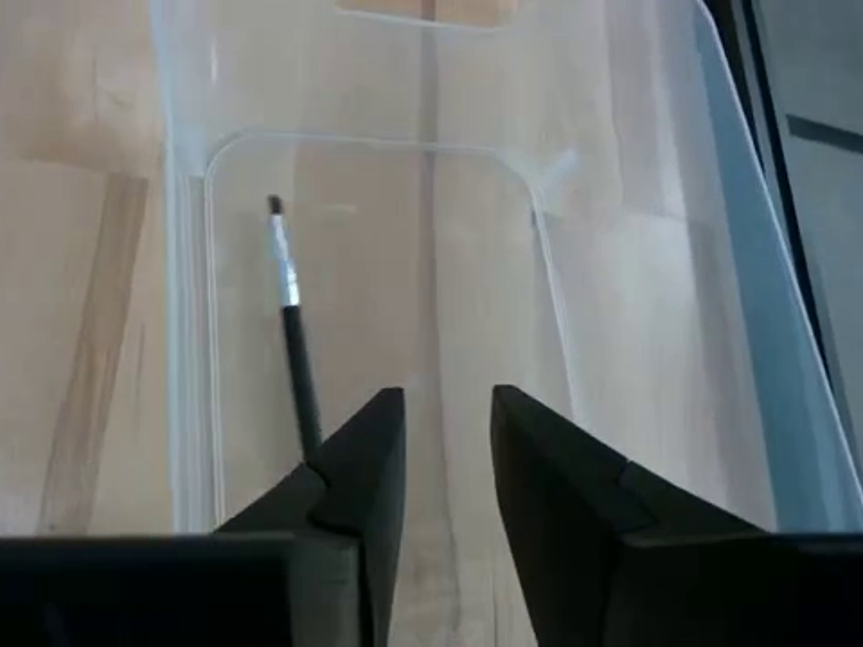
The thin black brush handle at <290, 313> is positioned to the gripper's left.
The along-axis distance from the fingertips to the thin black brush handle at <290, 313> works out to 7.5 cm.
